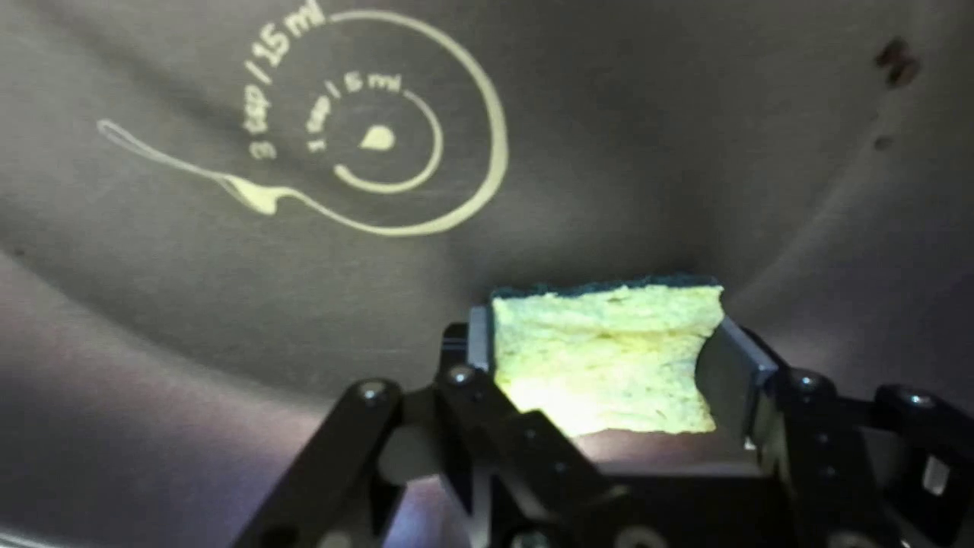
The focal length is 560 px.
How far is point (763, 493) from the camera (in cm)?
9.2
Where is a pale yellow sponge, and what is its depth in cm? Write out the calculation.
Pixel: (601, 342)
Opposite edges: (606, 290), (612, 429)
Span in the image = sqrt((612 - 606)^2 + (429 - 290)^2) = 139 px
Actual span: about 4.1 cm
Distance from the camera = focal length * actual span / span in the image = 560 * 4.1 / 139 = 16.5 cm
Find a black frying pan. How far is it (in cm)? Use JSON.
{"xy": [646, 205], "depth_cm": 14.4}
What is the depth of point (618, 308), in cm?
15.2
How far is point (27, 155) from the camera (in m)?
0.135
